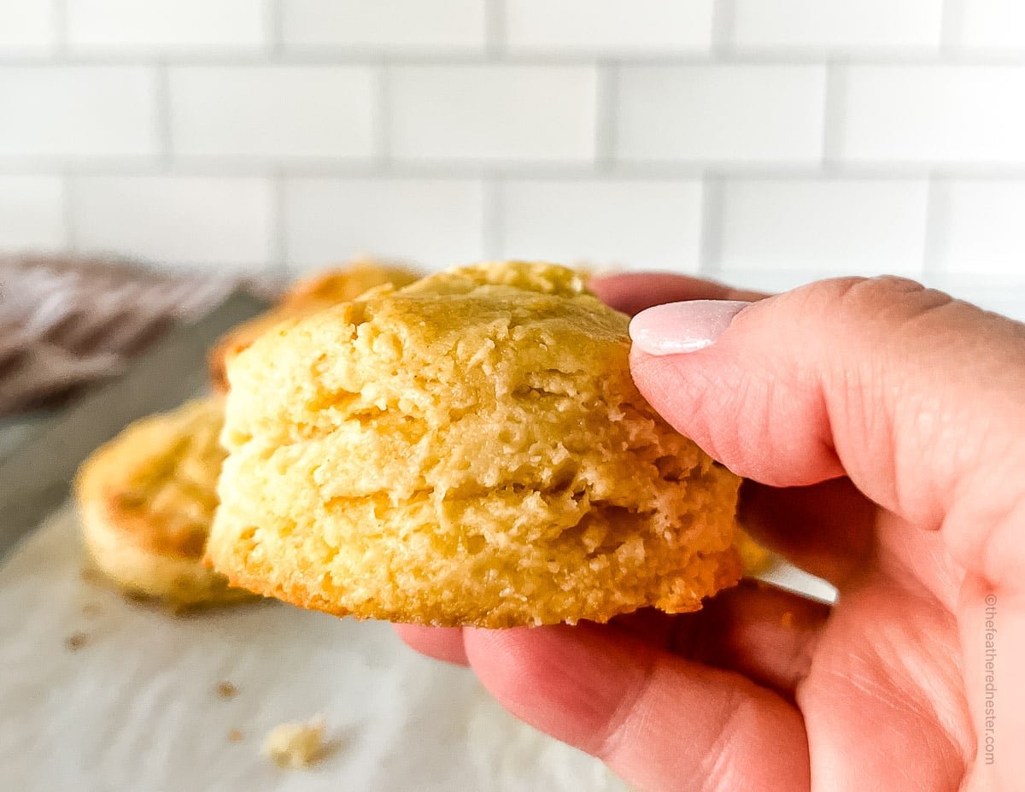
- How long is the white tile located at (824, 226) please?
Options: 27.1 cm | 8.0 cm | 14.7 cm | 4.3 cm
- 14.7 cm
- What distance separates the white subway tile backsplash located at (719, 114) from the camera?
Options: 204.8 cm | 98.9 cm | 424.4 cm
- 98.9 cm
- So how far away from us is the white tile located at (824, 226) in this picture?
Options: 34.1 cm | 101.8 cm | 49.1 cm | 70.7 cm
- 101.8 cm
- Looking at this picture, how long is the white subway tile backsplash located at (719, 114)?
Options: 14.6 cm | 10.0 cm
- 14.6 cm
